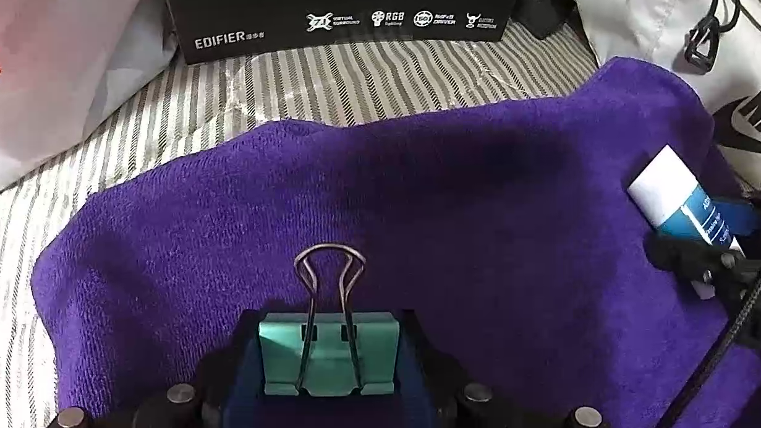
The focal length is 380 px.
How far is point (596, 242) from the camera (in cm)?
14.1
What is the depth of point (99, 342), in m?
0.093
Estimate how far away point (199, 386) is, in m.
0.076
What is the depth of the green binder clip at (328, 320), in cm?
11.1
